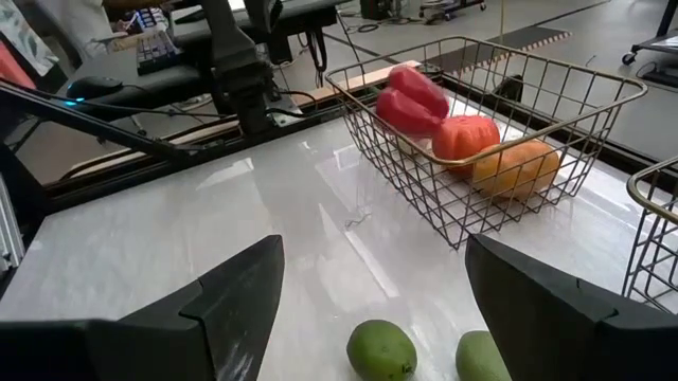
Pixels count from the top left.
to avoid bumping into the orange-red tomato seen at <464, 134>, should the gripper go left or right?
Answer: left
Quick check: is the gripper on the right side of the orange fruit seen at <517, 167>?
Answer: no
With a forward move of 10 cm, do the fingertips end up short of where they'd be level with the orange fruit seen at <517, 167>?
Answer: yes
